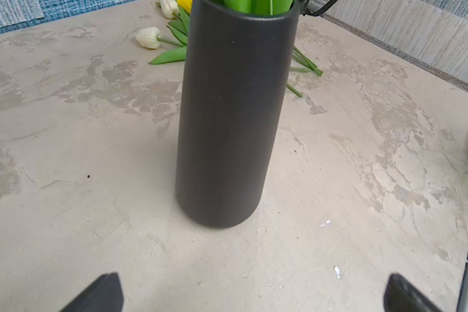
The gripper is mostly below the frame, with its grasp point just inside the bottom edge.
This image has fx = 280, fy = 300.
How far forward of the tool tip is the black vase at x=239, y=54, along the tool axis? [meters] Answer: 0.108
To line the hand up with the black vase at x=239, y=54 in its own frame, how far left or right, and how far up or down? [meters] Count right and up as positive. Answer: (-0.004, 0.050)
